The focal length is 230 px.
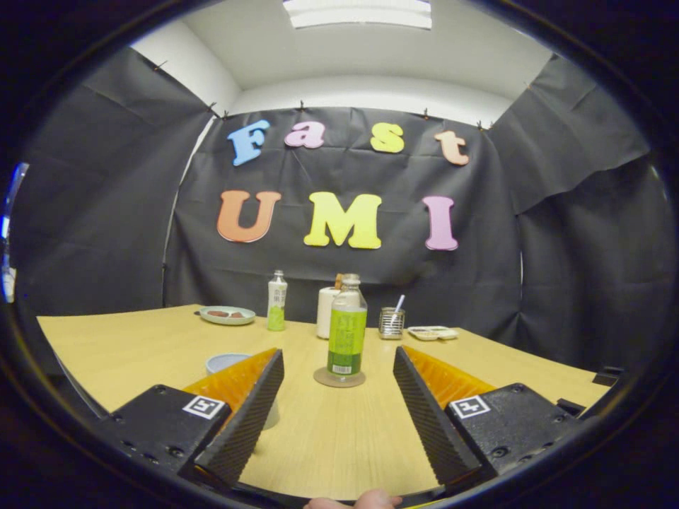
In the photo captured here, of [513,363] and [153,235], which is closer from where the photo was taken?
[513,363]

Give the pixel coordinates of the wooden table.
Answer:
[130, 346]

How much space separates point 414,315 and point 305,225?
26.29 inches

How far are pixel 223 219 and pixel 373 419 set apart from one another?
1111 millimetres

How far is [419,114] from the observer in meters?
1.141

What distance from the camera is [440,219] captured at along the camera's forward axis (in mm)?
974

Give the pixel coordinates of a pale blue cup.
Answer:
(227, 363)

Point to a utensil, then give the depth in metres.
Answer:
(399, 304), 0.747 metres

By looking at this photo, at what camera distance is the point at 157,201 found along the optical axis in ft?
2.913

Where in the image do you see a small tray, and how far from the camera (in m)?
[433,333], 0.667 m

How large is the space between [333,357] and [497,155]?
1.413m

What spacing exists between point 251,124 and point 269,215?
820 mm

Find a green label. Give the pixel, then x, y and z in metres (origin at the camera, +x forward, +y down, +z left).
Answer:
(346, 329), at (0.355, 0.141, -0.012)

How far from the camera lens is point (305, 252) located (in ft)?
3.255

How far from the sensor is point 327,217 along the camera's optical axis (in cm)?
102.6

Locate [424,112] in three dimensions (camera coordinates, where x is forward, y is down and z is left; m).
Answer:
(1.165, -1.117, -0.574)

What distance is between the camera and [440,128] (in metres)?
1.095

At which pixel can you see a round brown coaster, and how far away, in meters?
[339, 378], 0.348 meters

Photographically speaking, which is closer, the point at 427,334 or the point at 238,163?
the point at 427,334

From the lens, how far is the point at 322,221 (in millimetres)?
1022

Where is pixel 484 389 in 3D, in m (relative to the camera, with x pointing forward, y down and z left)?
(0.072, 0.074, -0.069)

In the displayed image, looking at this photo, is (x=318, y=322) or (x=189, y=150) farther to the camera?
(x=189, y=150)

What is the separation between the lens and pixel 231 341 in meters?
0.492
